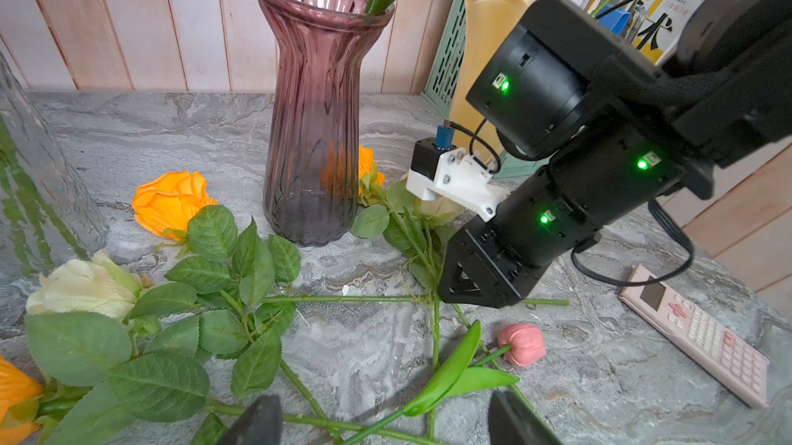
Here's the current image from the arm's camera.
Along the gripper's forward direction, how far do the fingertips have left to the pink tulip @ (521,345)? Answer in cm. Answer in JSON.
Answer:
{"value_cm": 14.6}
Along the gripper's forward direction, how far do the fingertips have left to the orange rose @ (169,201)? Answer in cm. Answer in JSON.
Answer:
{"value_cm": 18.8}
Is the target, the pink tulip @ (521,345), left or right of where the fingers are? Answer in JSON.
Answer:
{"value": "right"}
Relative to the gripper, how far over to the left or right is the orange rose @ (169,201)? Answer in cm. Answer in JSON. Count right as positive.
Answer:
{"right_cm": -18.8}
